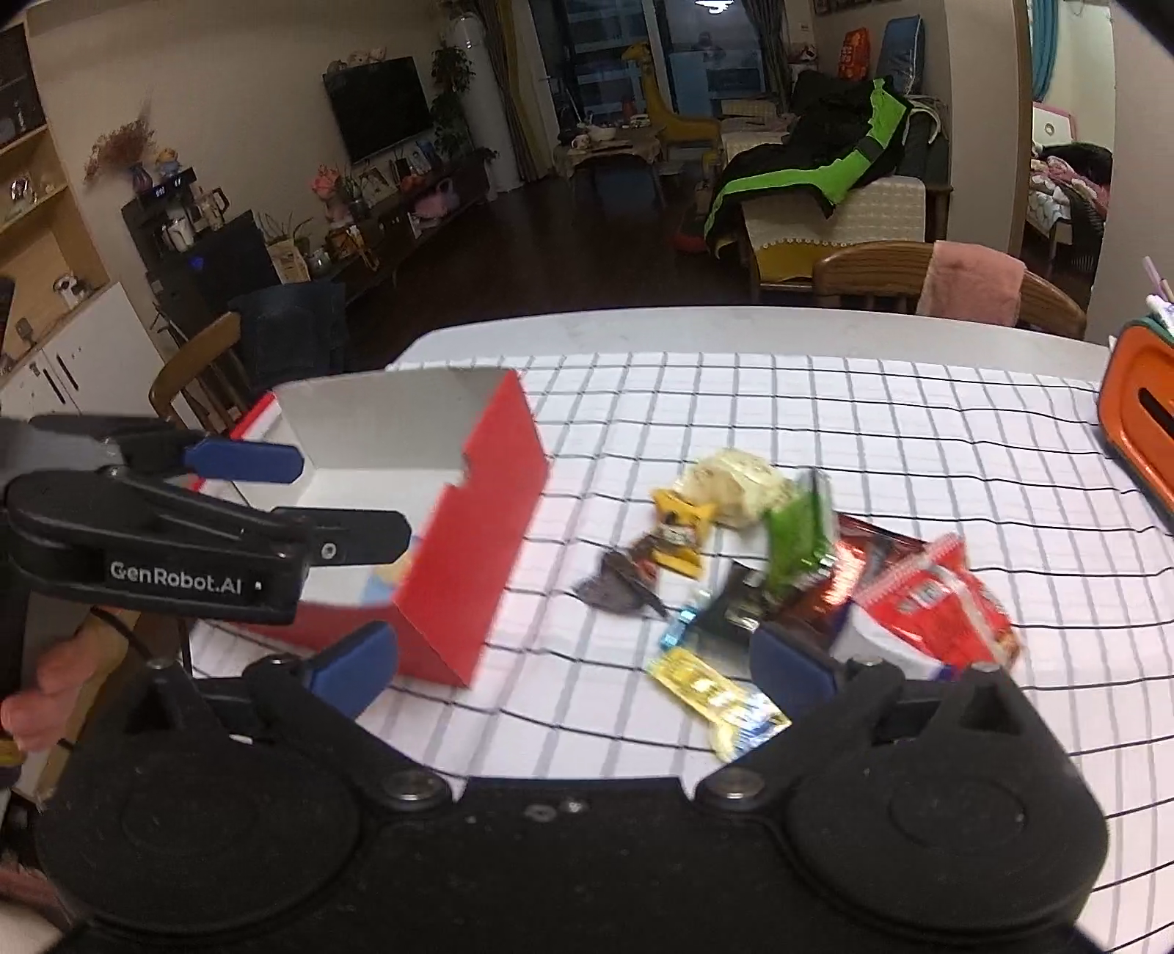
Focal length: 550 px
width check, the pale bag at (737, 478) vs 0.13 m: is it wider
Write 1 for yes and 0 for no. Don't guess: give "absent" if it isn't shown. 0
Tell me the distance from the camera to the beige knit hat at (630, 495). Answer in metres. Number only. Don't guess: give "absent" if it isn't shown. absent
